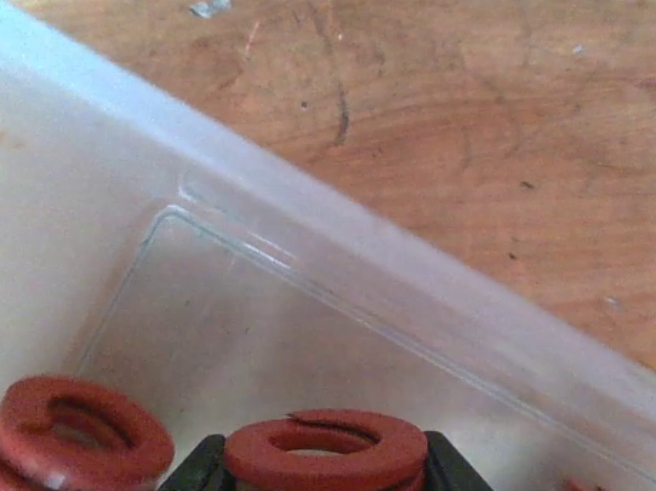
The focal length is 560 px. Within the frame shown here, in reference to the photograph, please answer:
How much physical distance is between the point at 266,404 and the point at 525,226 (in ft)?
0.211

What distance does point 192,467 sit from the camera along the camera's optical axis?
0.250ft

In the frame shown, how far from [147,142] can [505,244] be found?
7.5 centimetres

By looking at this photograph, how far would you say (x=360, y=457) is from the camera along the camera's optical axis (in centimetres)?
7.5

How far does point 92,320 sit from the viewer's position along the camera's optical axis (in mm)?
111

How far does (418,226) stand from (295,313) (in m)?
0.031

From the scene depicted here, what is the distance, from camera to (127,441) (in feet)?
0.320

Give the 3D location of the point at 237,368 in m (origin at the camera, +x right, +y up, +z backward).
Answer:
(-0.018, -0.025, -0.111)

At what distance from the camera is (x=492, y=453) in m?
0.113

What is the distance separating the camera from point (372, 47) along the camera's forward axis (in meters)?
0.113

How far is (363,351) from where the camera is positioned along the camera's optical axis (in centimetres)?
11.3

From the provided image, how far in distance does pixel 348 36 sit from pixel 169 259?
0.057 metres

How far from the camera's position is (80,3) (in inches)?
4.36

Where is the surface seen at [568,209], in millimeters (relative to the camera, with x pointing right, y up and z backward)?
(49, 7, -115)

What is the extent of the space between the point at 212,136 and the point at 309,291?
37 millimetres

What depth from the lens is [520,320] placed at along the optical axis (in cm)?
11.4

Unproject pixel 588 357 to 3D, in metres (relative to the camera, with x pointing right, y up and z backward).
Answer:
(0.054, -0.023, -0.114)

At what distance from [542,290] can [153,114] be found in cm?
8.7
